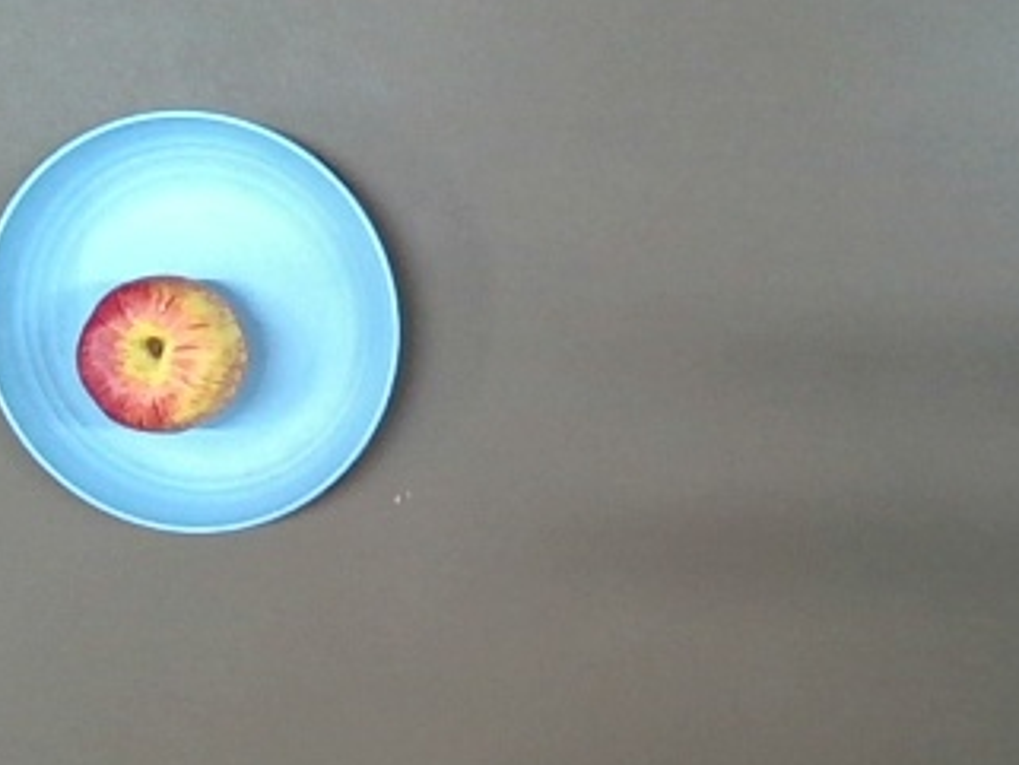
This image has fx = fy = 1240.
When packing a bag, which of the apple @ column 160, row 341 or the blue plate @ column 182, row 192 is the less bulky item to fit in?
Answer:
the apple
Imagine arms parked at each side of the frame. Which arm, left or right, would need to stretch less to reach the apple @ column 160, row 341?
Answer:
left
